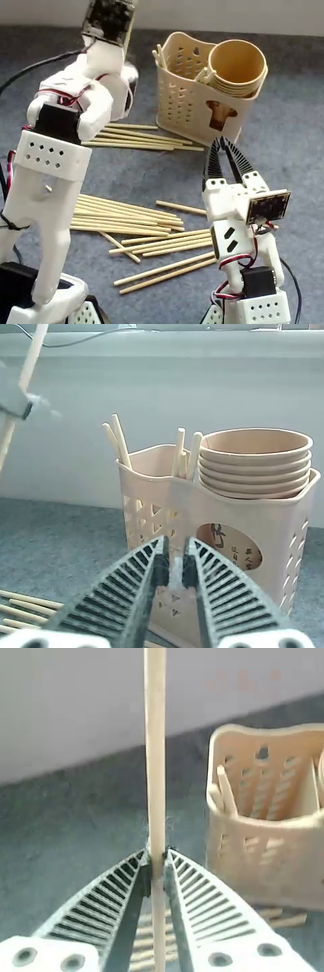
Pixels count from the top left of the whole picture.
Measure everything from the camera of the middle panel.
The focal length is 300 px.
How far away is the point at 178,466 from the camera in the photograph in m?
0.206

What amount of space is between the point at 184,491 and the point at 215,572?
0.337ft

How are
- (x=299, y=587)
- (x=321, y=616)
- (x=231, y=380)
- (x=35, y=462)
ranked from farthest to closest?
(x=35, y=462), (x=231, y=380), (x=299, y=587), (x=321, y=616)

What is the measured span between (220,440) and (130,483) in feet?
0.255

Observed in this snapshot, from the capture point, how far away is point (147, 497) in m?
0.233

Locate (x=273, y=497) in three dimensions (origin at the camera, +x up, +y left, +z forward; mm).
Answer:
(-7, -66, 175)

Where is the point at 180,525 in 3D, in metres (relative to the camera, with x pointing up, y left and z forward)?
(-0.029, -0.014, 0.221)

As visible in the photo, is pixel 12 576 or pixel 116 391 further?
pixel 116 391

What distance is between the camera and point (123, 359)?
45.0 centimetres

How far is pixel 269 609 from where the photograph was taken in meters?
0.086

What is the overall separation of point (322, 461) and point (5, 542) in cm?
46.3

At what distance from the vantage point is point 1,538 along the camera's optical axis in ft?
1.506

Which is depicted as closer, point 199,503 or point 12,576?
point 199,503

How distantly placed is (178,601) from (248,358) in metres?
0.318

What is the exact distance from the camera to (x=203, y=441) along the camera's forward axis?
21.6cm

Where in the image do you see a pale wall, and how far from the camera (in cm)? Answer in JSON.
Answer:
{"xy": [234, 384], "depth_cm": 41.6}

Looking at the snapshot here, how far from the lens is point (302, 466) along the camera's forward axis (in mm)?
171

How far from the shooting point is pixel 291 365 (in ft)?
1.266

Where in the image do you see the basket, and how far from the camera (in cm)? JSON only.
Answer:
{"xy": [220, 520], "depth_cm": 19.5}
